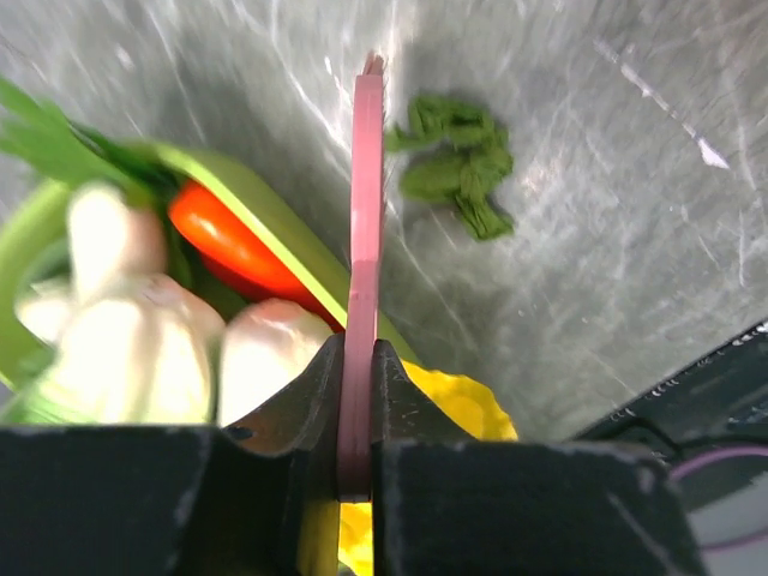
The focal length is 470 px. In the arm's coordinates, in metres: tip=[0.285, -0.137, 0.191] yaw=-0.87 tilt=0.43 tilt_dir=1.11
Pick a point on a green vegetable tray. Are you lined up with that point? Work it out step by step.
Green vegetable tray: pixel (36, 227)
Spot straight below the gripper: (422, 197)
Gap right in the picture: about -0.236 m
Gap up in the picture: about -0.018 m
Picture right, in the arm's axes = (cos(yaw), sin(yaw)) = (cos(-0.87), sin(-0.87)) = (0.645, -0.764)
Picture up, in the arm's axes = (-sin(yaw), cos(yaw)) = (0.764, 0.645)
Move = gap right * picture right + gap up * picture up = -0.236 * (0.645, -0.764) + (-0.018) * (0.764, 0.645) = (-0.166, 0.169) m
Goal = tip + move = (0.285, -0.137) + (-0.166, 0.169) = (0.119, 0.032) m
Length of the move = sqrt((-0.166)^2 + 0.169^2) = 0.237 m
Lined up (within 0.02 m)? 0.237 >= 0.02, so no
